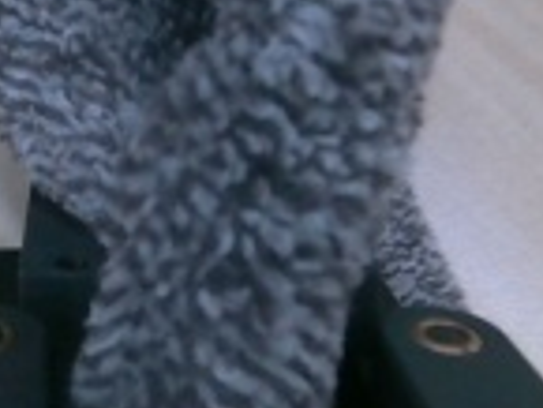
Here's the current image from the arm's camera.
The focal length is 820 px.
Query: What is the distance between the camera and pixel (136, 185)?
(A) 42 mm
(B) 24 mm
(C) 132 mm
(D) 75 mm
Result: (D)
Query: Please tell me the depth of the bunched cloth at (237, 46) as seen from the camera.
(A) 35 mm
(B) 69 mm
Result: (B)
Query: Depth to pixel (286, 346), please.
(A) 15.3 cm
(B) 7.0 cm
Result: (B)
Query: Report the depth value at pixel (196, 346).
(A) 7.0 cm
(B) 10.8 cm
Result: (A)
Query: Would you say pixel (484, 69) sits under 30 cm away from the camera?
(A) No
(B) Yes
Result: (B)
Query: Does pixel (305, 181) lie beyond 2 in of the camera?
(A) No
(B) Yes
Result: (B)
